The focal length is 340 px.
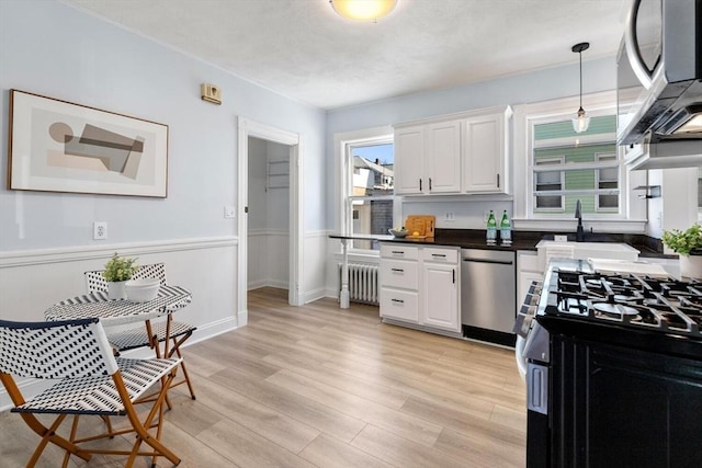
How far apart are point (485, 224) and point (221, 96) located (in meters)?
3.04

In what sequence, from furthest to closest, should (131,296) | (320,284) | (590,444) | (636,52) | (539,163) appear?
(320,284)
(539,163)
(131,296)
(636,52)
(590,444)

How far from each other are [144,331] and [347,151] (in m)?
3.33

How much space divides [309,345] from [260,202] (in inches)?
129

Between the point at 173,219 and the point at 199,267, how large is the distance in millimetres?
513

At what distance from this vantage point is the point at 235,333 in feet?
11.3

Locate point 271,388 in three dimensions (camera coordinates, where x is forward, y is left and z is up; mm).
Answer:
(2357, 552, -1073)

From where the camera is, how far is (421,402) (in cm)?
218

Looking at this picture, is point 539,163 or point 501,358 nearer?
point 501,358

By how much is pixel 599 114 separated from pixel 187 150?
384 centimetres

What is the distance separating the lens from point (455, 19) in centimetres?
253

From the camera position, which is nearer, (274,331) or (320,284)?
(274,331)

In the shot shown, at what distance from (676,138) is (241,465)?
2.46m

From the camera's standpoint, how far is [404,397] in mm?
2242

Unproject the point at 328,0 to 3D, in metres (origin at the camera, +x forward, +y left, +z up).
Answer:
(2.29, 0.15, 1.58)

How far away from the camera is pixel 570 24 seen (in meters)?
2.61

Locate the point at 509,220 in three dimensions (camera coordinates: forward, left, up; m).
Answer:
(3.55, -1.66, 0.14)

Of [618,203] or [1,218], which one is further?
[618,203]

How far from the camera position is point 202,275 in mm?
3262

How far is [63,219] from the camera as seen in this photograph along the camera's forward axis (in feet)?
7.73

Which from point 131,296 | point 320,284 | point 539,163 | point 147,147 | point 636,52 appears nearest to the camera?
point 636,52

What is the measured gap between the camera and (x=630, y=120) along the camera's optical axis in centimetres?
132

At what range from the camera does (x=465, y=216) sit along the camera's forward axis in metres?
3.82
